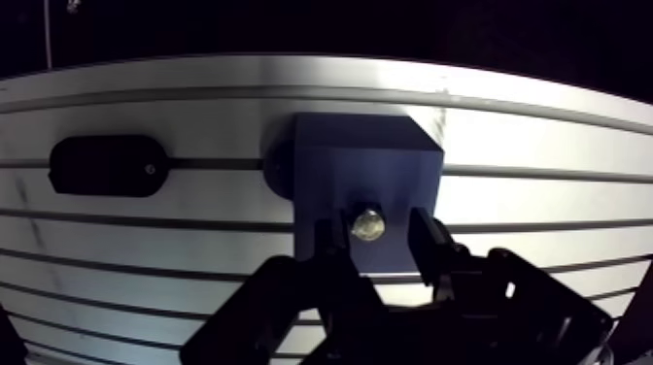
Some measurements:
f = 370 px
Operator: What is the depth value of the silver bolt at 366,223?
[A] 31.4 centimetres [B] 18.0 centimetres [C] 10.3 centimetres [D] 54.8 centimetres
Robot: [B]
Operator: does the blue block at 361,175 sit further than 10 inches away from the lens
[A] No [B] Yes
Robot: [A]
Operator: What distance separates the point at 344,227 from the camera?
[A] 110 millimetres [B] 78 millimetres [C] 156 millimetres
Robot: [C]
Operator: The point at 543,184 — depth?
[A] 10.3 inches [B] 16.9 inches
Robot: [A]
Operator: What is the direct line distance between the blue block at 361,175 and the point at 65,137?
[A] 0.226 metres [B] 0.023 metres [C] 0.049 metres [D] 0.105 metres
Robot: [A]
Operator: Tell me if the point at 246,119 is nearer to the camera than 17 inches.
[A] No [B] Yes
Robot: [B]
